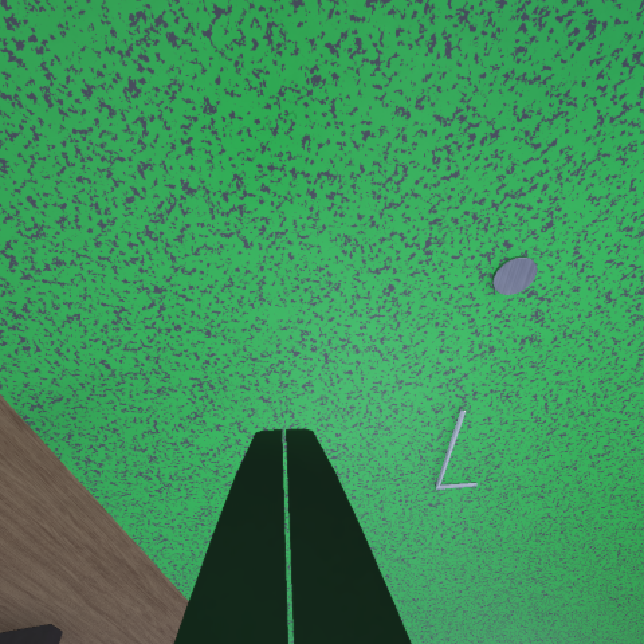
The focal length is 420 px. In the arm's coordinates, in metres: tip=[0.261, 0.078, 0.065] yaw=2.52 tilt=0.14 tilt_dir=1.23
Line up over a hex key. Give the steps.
Hex key: pixel (447, 458)
Spot straight below the gripper: (271, 279)
Error right in the picture: about 0.110 m
Error up in the picture: about -0.140 m
Picture right, in the arm's axes = (cos(yaw), sin(yaw)) = (cos(2.52), sin(2.52)) = (-0.813, 0.582)
Picture up, in the arm's axes = (-sin(yaw), cos(yaw)) = (-0.582, -0.813)
Move = error right * picture right + error up * picture up = 0.110 * (-0.813, 0.582) + (-0.140) * (-0.582, -0.813) = (-0.008, 0.178) m
Goal = tip + move = (0.261, 0.078) + (-0.008, 0.178) = (0.253, 0.256) m
Distance to move = sqrt((-0.008)^2 + 0.178^2) = 0.178 m
Already lined up (within 0.02 m)? 0.178 >= 0.02, so no
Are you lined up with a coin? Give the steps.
Coin: pixel (514, 275)
Spot straight below the gripper: (271, 279)
Error right in the picture: about 0.113 m
Error up in the picture: about -0.004 m
Picture right, in the arm's axes = (cos(yaw), sin(yaw)) = (cos(2.52), sin(2.52)) = (-0.813, 0.582)
Picture up, in the arm's axes = (-sin(yaw), cos(yaw)) = (-0.582, -0.813)
Move = error right * picture right + error up * picture up = 0.113 * (-0.813, 0.582) + (-0.004) * (-0.582, -0.813) = (-0.090, 0.069) m
Goal = tip + move = (0.261, 0.078) + (-0.090, 0.069) = (0.171, 0.147) m
Distance to move = sqrt((-0.090)^2 + 0.069^2) = 0.113 m
Lined up (within 0.02 m)? 0.113 >= 0.02, so no
